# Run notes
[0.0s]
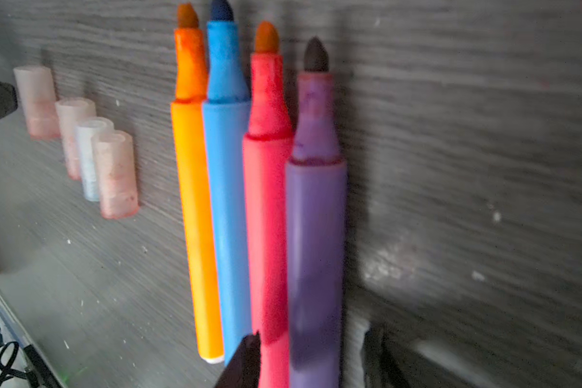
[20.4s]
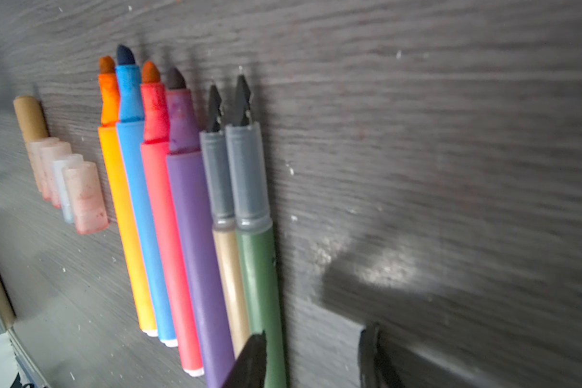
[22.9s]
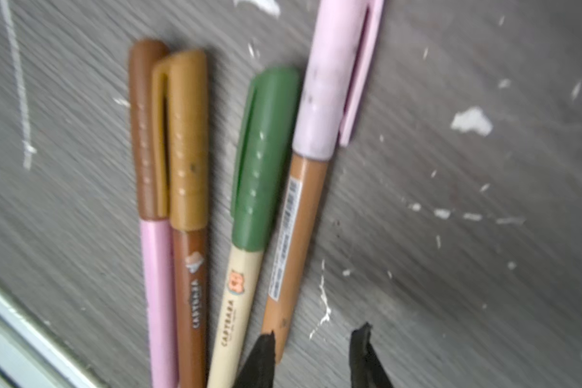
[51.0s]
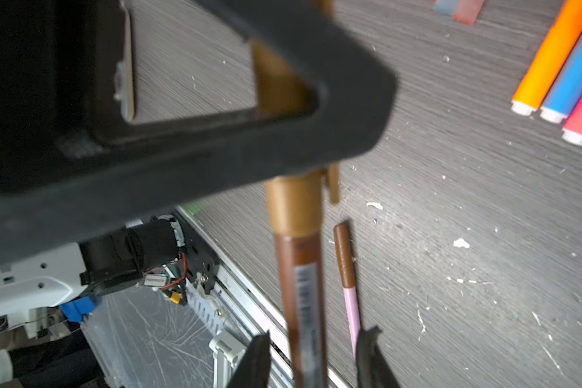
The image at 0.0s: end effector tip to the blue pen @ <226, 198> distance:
5 centimeters.
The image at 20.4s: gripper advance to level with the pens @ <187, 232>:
3 centimeters.
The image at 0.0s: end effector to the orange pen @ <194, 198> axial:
3 centimeters.
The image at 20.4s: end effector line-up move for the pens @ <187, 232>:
Left by 4 centimeters / up by 2 centimeters.
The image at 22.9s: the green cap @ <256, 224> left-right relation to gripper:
Left.
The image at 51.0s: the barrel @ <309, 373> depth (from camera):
8 centimeters.
